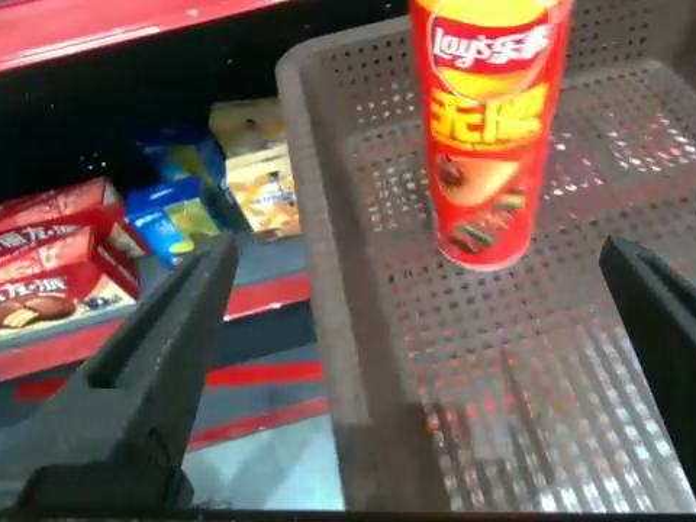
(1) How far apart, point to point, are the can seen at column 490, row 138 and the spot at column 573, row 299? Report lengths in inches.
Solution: About 5.3 inches.
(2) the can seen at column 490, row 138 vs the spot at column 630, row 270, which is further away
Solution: The can seen at column 490, row 138.
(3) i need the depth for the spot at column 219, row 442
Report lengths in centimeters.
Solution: About 104.0 centimeters.
